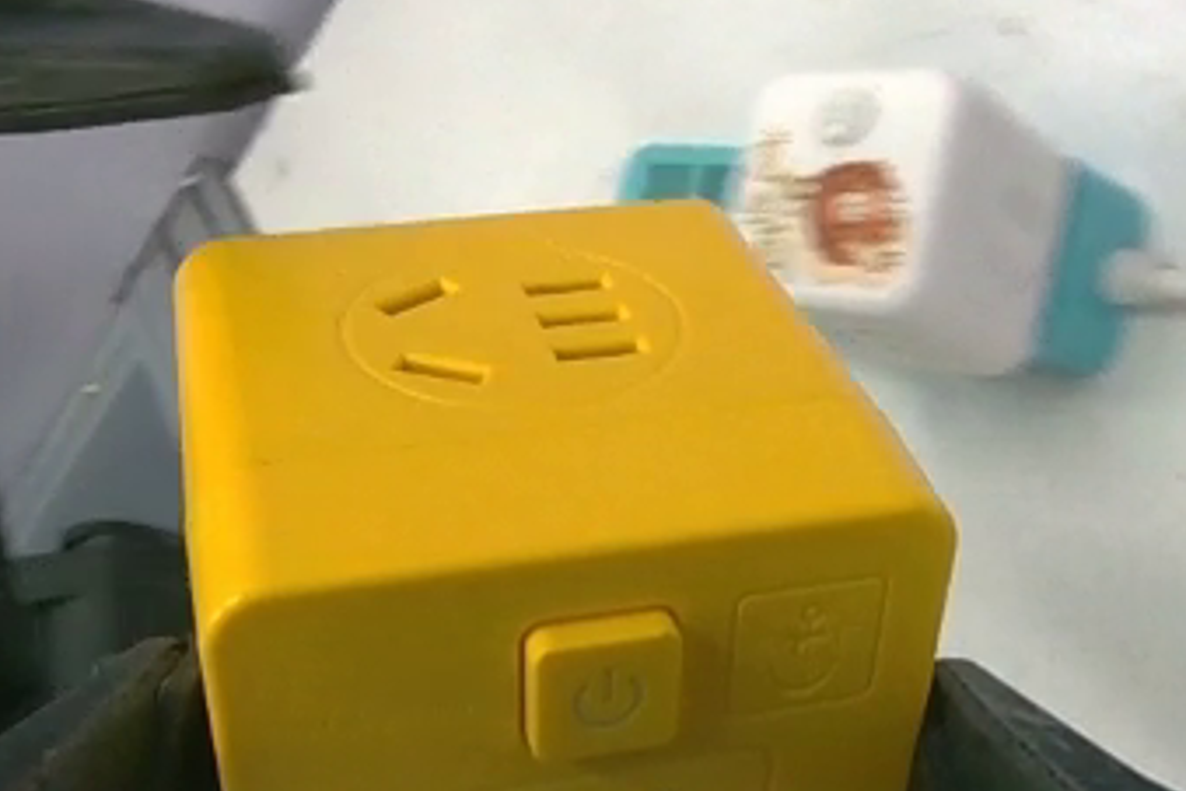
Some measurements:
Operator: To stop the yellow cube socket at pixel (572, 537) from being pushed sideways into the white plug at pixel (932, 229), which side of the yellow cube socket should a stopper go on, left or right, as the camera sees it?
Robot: Right
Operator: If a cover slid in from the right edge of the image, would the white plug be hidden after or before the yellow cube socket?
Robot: Before
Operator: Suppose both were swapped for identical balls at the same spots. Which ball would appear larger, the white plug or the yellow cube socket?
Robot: The yellow cube socket
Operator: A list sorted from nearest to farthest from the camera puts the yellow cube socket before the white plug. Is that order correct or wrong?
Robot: Correct
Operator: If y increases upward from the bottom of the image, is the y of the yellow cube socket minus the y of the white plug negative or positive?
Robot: Negative
